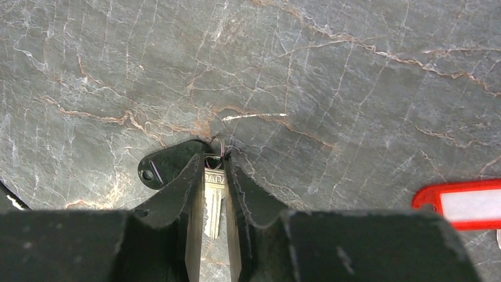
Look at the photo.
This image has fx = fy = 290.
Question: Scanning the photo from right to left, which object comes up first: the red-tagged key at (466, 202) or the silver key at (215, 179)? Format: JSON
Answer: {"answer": "the red-tagged key"}

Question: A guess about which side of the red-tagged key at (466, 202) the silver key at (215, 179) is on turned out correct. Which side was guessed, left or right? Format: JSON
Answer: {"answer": "left"}

